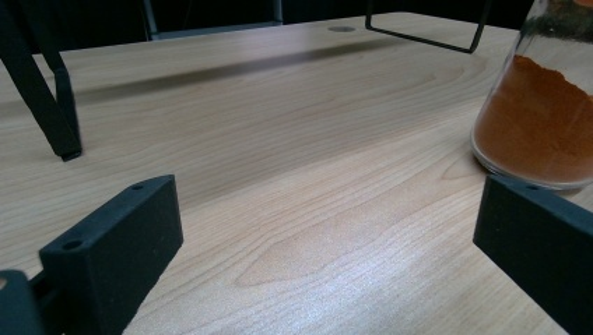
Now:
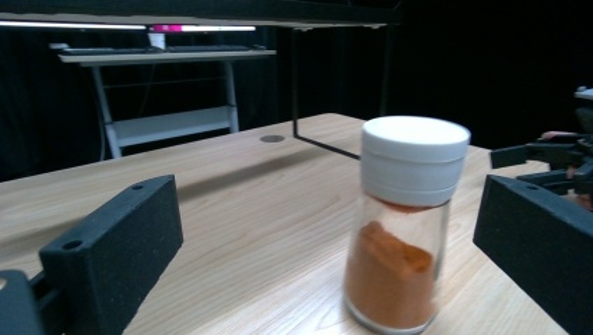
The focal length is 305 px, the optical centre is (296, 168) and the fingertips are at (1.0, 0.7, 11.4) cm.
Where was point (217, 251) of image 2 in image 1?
[304, 110]
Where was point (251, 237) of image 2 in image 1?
[340, 102]
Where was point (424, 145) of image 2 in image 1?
out of view
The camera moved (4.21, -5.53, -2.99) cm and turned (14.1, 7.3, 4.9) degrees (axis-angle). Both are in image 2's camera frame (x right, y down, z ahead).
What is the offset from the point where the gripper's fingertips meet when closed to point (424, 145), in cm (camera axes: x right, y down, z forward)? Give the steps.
Match in image 1: out of view, so can't triangulate
Estimated depth ~ 16.9 cm
Right of the camera = (x - centre x) * depth / focal length = (424 - 296) * 16.9 / 305 = 7.1 cm
Down from the camera = (y - centre y) * depth / focal length = (145 - 168) * 16.9 / 305 = -1.3 cm
From the fingertips = (right, down, depth) - fingertips = (7.1, -1.3, 16.9) - (1.0, 0.7, 11.4) = (6.1, -2.0, 5.5) cm
Would closing now pinch that exact spot? no
